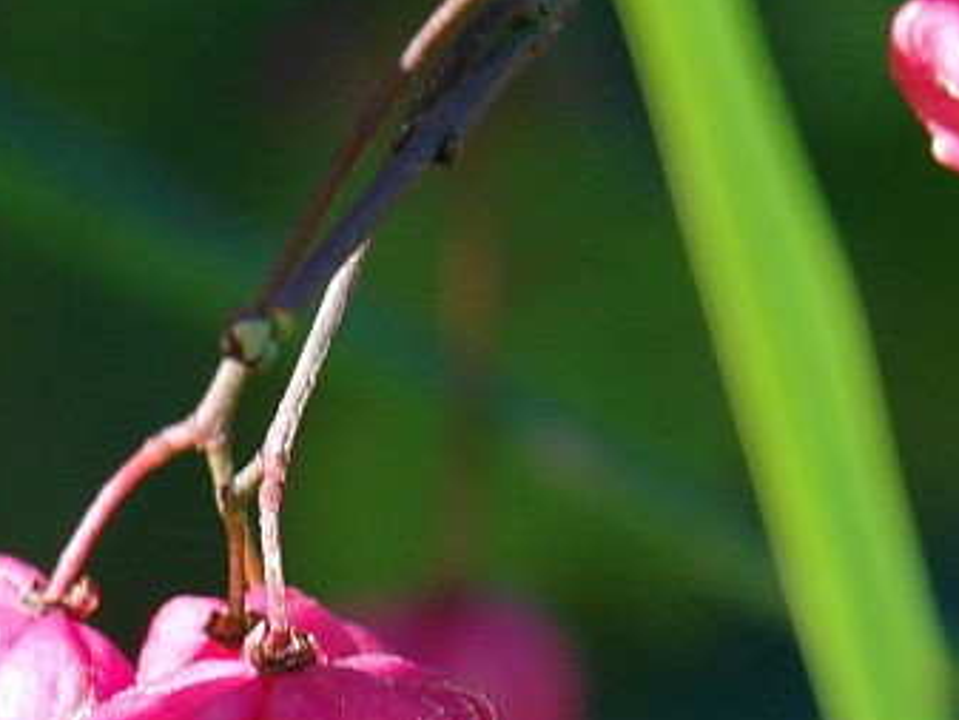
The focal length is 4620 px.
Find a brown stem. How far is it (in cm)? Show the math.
Position in the image: (285, 442)
Opposite edges: (268, 647), (359, 246)
Apparent size = √((359 − 268)² + (647 − 246)²) = 411 px
Physical size ≈ 1.2 cm
Depth = focal length × physical size ÷ apparent size = 4620 × 1.2 ÷ 411 = 13.5 cm
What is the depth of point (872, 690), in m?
0.122
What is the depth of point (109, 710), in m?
0.139
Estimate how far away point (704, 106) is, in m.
0.115
